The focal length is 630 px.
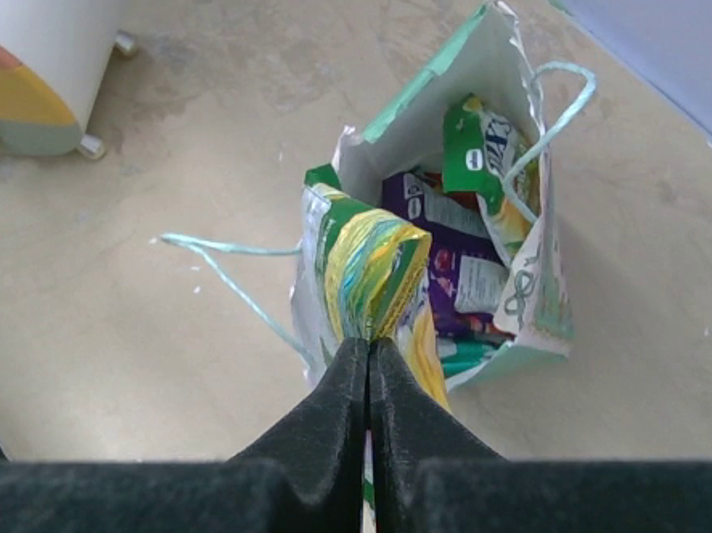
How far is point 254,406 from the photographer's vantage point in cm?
57.0

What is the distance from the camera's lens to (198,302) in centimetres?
60.7

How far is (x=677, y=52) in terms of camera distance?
1.929 feet

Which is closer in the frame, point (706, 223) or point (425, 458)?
point (425, 458)

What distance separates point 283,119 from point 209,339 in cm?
23.8

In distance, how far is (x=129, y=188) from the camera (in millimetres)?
655

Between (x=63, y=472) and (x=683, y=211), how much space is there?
2.096 ft

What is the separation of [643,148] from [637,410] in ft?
0.829

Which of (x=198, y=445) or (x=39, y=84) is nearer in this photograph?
(x=39, y=84)

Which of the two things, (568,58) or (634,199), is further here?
(568,58)

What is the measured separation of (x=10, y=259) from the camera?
645 mm

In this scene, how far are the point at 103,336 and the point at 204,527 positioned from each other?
624mm

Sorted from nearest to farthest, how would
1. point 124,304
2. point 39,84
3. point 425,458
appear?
point 425,458 < point 39,84 < point 124,304

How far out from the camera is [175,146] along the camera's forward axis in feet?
2.178

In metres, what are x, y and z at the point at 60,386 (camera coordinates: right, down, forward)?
(-0.279, 0.113, 0.597)

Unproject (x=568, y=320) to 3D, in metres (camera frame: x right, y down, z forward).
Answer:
(0.169, 0.043, 0.496)

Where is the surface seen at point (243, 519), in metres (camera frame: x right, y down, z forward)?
(-0.006, 0.013, 0.033)

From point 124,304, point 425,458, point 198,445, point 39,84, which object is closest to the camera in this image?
point 425,458

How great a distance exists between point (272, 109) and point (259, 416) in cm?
31.4

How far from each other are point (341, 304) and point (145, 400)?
480 millimetres

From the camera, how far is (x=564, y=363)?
551 millimetres

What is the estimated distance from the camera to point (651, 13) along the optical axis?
58.6 centimetres

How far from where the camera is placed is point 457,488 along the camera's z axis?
0.033 metres
